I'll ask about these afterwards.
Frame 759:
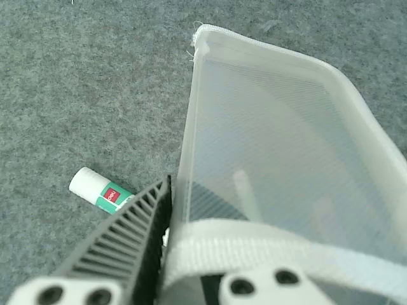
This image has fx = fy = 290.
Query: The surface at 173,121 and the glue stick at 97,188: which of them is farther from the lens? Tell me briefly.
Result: the surface at 173,121
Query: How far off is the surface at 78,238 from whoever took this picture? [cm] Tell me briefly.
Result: Somewhere near 20.2 cm.
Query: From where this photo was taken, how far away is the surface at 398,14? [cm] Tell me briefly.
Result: Around 28.1 cm.
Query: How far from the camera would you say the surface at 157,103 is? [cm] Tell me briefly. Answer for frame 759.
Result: 23.1 cm from the camera.
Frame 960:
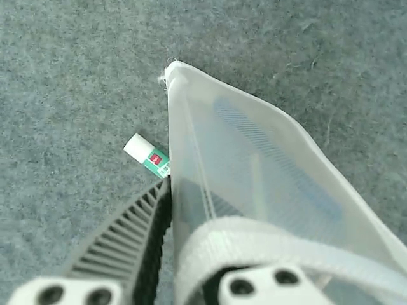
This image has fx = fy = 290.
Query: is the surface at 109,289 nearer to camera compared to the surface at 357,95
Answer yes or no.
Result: Yes.
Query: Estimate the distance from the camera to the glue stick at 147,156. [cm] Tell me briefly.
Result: Maybe 25.4 cm.
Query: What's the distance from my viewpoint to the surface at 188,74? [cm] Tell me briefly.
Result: Looks like 26.4 cm.
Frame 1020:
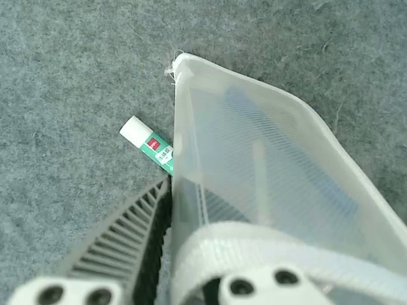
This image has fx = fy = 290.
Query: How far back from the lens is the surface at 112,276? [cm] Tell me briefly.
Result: About 8.0 cm from the camera.
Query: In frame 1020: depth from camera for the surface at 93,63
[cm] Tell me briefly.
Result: Its depth is about 24.5 cm.
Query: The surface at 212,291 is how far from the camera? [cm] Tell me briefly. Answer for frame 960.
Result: 8.2 cm from the camera.
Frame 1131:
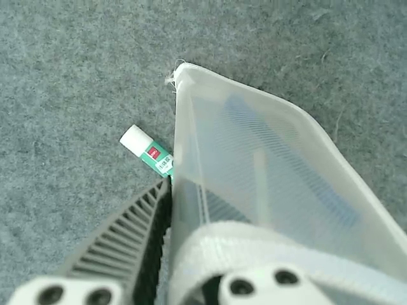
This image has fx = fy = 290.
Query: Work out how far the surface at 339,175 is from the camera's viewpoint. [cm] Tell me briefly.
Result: Estimated at 26.0 cm.
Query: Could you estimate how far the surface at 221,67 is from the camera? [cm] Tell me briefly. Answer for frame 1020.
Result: Maybe 25.6 cm.
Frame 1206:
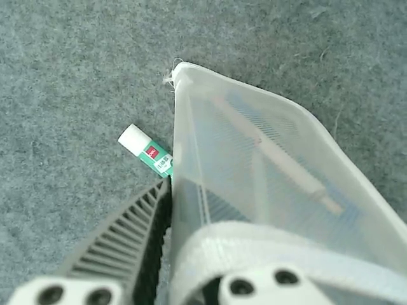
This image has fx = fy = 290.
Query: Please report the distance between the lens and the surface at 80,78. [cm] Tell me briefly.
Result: Depth: 24.4 cm.
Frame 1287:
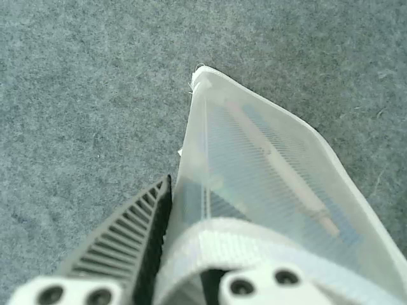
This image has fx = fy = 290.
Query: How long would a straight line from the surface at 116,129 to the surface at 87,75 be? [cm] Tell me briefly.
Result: That's roughly 5.1 cm.
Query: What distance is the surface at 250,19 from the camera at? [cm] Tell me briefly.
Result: It's about 26.0 cm away.
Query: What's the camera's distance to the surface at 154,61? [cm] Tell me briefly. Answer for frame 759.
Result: It's about 23.8 cm away.
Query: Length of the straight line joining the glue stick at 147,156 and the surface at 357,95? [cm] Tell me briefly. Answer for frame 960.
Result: roughly 21.7 cm
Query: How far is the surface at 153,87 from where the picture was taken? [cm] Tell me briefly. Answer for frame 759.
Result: Somewhere near 23.3 cm.
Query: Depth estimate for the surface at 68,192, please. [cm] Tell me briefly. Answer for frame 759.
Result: That's 20.8 cm.
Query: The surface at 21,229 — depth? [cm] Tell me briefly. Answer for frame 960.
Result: The camera is 26.0 cm from the surface at 21,229.
